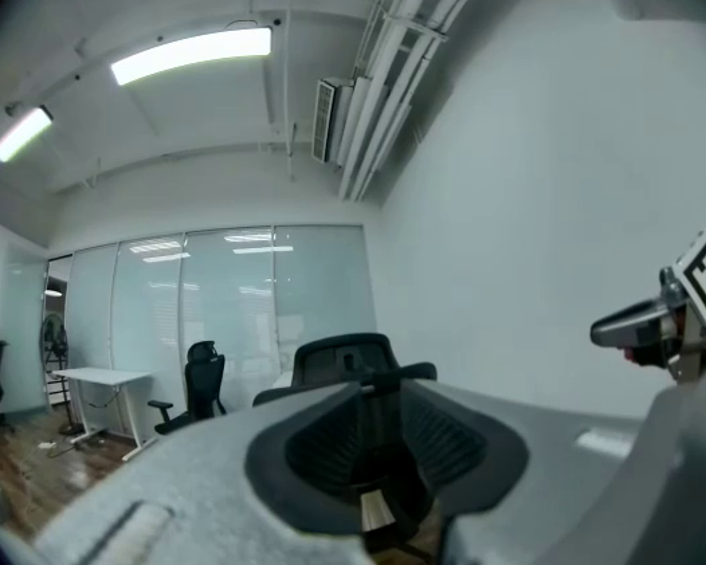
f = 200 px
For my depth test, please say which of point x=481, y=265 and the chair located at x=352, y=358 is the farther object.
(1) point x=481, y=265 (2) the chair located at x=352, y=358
1
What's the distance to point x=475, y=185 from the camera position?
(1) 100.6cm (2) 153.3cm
1
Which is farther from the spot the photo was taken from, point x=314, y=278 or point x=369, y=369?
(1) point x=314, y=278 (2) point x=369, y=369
1
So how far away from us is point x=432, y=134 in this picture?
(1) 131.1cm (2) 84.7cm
1
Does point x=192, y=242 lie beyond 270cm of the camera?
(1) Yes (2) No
2
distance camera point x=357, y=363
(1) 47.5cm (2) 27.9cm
1
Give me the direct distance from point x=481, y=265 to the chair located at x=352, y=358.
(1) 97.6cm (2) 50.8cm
1
